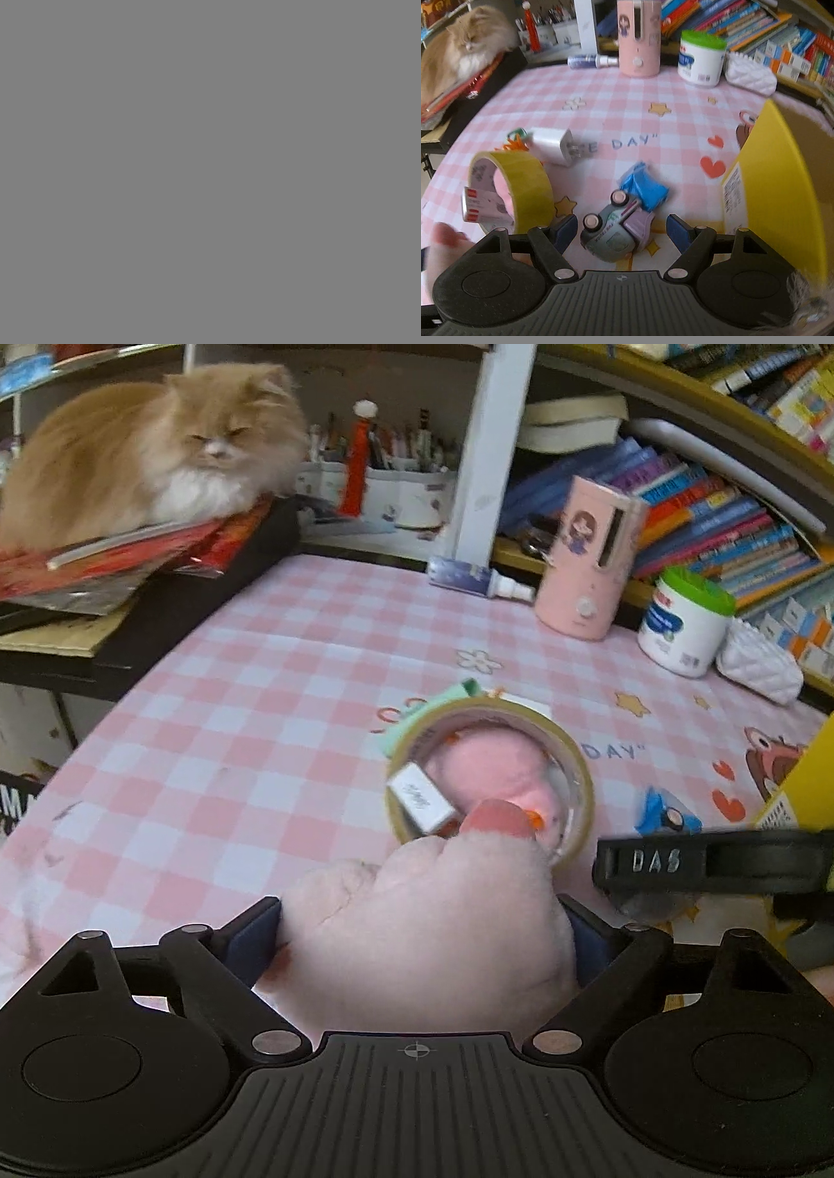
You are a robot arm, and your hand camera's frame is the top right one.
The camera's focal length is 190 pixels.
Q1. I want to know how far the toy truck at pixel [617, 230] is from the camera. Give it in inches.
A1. 5.7 inches

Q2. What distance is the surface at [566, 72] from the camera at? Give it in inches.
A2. 16.1 inches

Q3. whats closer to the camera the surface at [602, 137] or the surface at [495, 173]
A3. the surface at [495, 173]

